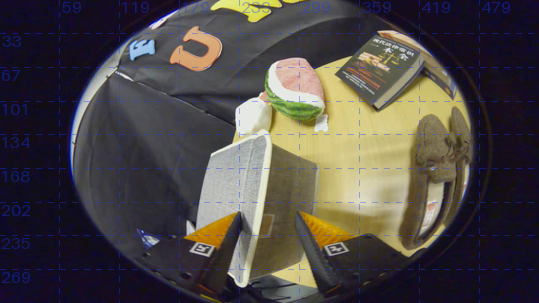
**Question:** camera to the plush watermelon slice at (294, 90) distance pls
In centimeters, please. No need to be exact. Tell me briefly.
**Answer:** Depth: 27 centimeters.

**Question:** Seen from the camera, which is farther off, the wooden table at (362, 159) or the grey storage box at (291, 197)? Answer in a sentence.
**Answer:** The wooden table is further.

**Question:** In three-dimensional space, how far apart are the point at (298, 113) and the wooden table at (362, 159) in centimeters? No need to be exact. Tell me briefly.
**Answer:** About 18 centimeters apart.

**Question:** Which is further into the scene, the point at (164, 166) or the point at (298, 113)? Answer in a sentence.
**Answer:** The point at (164, 166), it's more distant.

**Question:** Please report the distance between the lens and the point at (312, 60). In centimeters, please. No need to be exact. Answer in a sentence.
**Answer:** It's about 45 centimeters away.

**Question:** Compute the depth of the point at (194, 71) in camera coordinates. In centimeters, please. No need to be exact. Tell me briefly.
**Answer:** Roughly 54 centimeters from the viewpoint.

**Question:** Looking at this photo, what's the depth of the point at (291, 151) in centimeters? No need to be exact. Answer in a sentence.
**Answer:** The point at (291, 151) sits about 36 centimeters away.

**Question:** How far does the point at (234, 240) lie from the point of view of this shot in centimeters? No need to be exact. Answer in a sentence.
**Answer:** It's 9 centimeters away.

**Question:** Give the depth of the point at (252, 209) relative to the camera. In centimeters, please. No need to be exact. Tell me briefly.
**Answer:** 12 centimeters, roughly.

